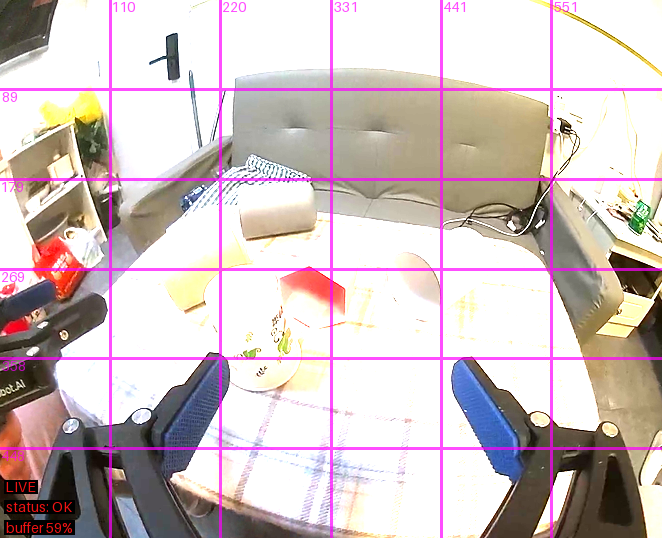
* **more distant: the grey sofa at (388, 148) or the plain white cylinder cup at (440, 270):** grey sofa
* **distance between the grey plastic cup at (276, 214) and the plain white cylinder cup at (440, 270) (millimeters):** 220
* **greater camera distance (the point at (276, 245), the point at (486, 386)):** point at (276, 245)
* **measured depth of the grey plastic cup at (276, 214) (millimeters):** 362
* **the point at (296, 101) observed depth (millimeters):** 888
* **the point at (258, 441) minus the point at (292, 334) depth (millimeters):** -43
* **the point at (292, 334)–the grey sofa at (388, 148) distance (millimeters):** 823
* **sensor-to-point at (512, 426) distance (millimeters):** 59
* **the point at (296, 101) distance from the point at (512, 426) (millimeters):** 1057
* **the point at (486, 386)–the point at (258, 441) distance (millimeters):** 169
